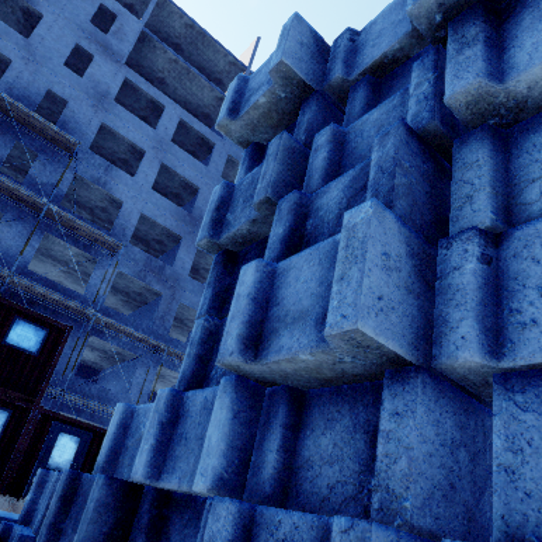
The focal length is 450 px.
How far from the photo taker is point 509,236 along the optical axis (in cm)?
119

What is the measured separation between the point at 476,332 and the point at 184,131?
33.1m

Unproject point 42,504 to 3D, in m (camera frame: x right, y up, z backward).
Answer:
(-1.45, -1.48, -2.62)

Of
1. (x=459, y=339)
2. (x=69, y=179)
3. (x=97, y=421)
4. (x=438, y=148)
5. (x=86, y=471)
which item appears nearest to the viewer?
(x=459, y=339)

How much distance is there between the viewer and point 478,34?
4.66 ft

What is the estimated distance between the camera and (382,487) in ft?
3.27

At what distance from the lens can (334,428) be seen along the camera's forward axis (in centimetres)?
127

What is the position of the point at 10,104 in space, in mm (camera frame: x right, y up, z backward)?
(-12699, 7963, -21954)

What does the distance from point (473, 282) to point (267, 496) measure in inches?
32.0

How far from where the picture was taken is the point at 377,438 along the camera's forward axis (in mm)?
1148

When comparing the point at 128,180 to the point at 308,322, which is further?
the point at 128,180

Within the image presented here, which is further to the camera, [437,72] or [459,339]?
[437,72]

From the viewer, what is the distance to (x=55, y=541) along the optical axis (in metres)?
1.87

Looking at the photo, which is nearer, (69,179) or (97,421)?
(97,421)

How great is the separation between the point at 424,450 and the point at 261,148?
199 centimetres

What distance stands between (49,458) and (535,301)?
14.4 m

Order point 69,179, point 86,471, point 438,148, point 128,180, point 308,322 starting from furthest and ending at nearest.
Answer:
point 128,180, point 69,179, point 86,471, point 438,148, point 308,322

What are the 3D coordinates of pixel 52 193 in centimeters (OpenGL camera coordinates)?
(-1053, 366, -2140)

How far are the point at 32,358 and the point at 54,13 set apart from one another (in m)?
22.7

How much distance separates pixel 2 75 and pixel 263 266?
30514 millimetres

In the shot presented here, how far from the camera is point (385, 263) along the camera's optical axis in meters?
1.15

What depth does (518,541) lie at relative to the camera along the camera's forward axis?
0.84m

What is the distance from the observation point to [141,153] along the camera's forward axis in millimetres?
28815
